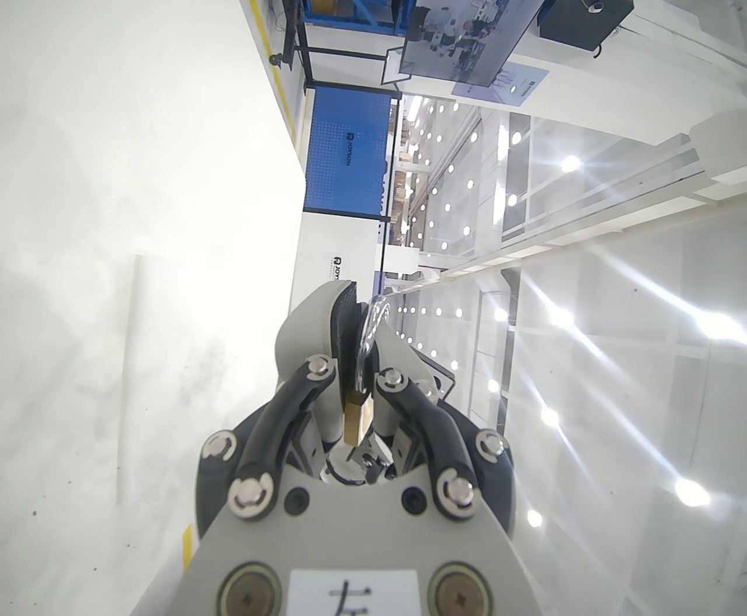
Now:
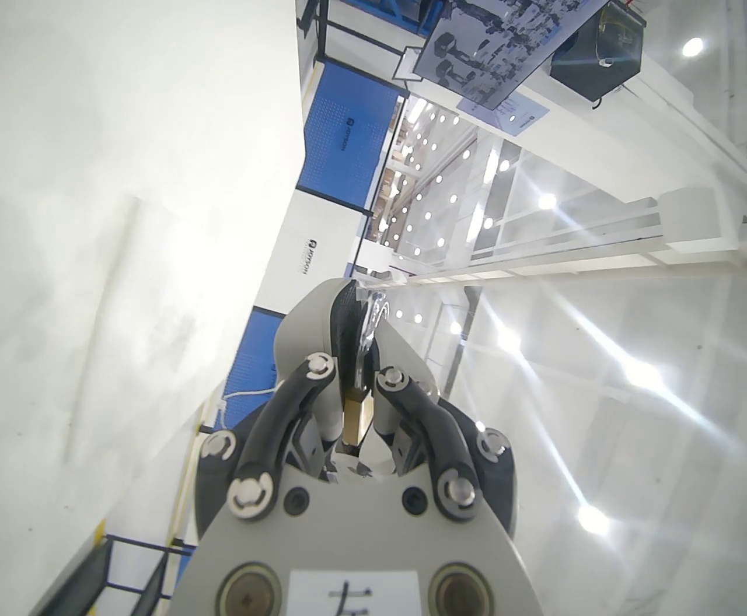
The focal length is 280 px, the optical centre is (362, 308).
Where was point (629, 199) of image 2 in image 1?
[659, 140]
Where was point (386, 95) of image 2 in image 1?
[379, 101]
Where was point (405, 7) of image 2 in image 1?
[378, 12]
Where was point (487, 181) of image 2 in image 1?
[501, 158]
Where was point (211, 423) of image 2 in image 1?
hidden
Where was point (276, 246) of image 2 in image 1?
[304, 270]
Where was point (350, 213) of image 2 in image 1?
[367, 223]
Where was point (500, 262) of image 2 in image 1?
[533, 237]
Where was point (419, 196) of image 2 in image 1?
[434, 190]
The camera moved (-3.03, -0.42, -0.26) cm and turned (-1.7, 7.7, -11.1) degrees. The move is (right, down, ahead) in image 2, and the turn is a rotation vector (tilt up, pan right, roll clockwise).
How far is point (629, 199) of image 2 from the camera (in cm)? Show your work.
Same point in image 1: (659, 140)
Lens distortion: too large to triangulate
Estimated depth ≈ 364.4 cm
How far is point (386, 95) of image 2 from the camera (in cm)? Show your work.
Same point in image 1: (379, 101)
Lens distortion: too large to triangulate
Estimated depth ≈ 327.2 cm
